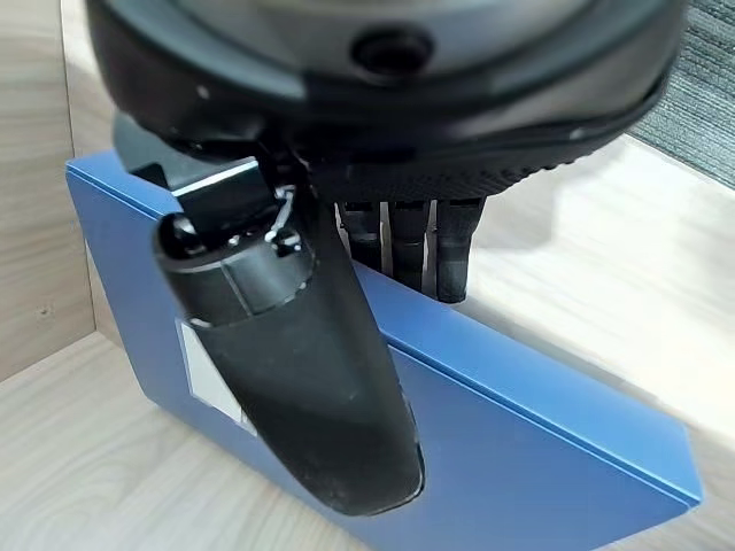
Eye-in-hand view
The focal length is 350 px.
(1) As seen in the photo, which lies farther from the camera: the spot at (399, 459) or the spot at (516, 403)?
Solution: The spot at (516, 403) is deeper.
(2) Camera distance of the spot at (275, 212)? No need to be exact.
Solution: 6 cm or so.
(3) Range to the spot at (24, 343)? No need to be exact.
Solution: I'd say 31 cm.
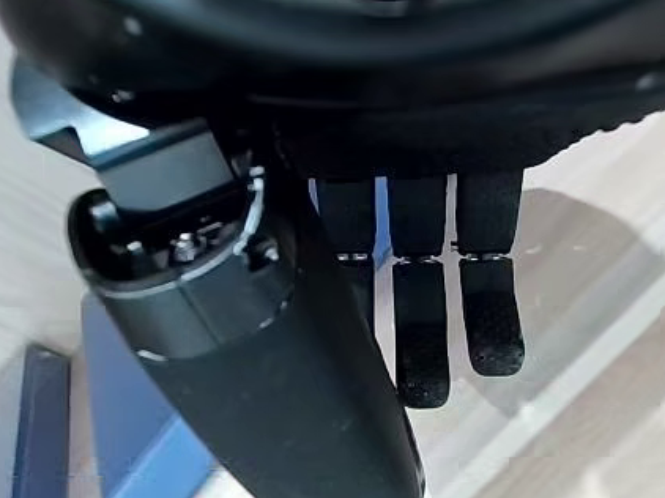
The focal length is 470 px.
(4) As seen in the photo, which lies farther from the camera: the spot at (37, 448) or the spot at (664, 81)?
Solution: The spot at (37, 448) is deeper.
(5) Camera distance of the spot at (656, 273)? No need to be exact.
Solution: 15 cm or so.
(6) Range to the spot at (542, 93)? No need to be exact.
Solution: I'd say 6 cm.
